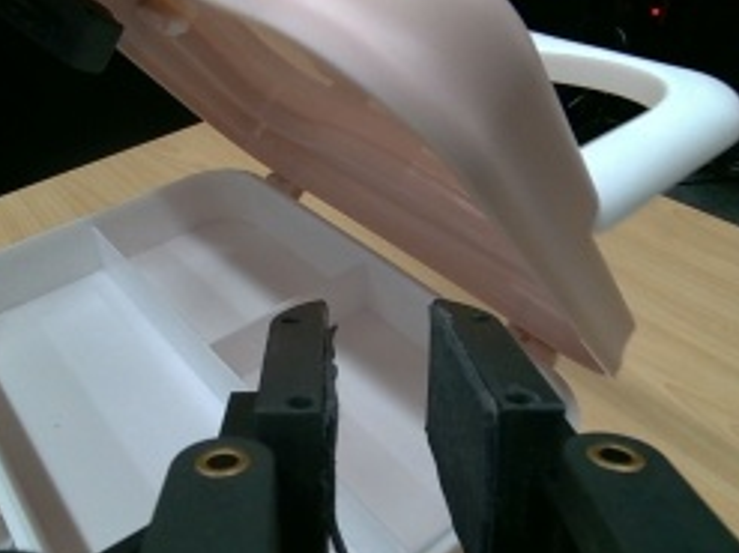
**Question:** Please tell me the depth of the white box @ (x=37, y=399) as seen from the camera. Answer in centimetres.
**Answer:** 23 cm.

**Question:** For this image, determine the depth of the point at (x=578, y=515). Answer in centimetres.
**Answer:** Roughly 7 cm.

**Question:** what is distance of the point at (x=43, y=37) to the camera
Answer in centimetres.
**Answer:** I'd estimate 22 cm.

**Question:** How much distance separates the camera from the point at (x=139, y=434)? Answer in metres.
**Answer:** The point at (x=139, y=434) sits about 0.22 m away.

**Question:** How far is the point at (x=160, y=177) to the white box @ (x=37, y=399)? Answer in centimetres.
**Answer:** 35 cm or so.

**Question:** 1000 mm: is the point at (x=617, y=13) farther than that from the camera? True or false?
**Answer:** True.

